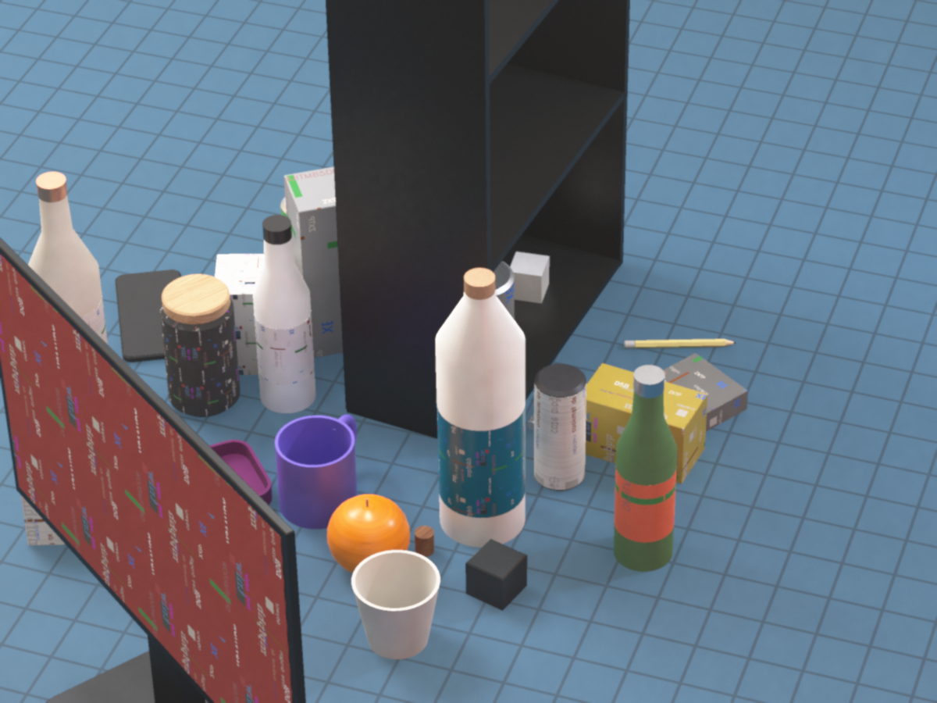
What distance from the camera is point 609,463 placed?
3054mm

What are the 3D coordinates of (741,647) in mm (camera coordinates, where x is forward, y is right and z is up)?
(2838, 267, -289)

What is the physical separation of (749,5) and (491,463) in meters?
1.093

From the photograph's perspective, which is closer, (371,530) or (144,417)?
(144,417)

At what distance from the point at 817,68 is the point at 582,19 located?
23.24 inches

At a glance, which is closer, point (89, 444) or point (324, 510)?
point (89, 444)

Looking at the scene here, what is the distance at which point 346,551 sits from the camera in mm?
2882

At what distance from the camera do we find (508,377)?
282.8 centimetres

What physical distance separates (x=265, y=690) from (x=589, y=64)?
3.212 feet

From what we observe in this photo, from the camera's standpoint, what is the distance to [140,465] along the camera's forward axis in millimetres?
2510

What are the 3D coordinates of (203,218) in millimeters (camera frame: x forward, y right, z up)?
(3407, -311, 156)

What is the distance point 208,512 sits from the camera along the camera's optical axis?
7.932 feet

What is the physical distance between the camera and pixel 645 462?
9.303ft

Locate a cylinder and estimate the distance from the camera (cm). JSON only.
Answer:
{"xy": [424, 540], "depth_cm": 293.1}

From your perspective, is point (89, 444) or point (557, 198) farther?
point (557, 198)

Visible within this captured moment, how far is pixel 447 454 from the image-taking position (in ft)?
9.507

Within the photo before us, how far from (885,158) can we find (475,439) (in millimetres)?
855

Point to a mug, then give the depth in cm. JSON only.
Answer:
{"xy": [315, 468], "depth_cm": 292.8}

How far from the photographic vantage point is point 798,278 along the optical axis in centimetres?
330.2
